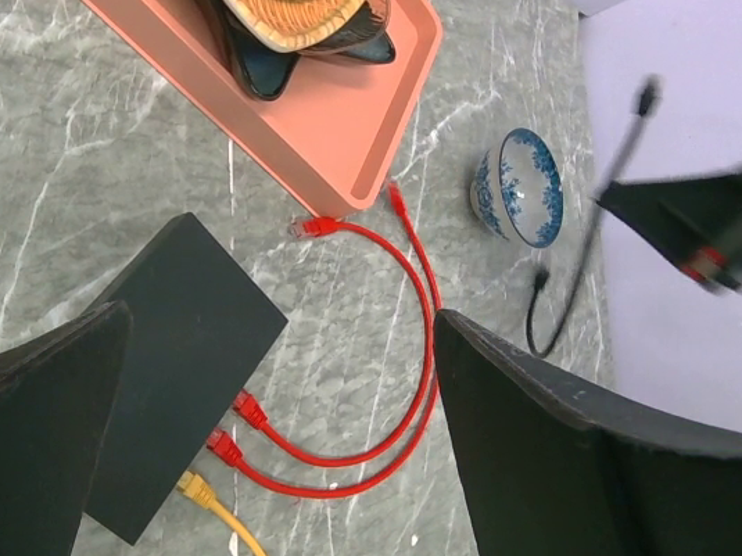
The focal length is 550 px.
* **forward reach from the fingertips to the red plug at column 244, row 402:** 0.065 m
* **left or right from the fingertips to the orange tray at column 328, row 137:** Right
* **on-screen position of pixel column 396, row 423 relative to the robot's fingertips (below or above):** Below
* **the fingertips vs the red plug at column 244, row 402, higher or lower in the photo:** Higher
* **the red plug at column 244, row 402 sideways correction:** Left: 0.030 m
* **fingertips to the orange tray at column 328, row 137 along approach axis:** 0.254 m
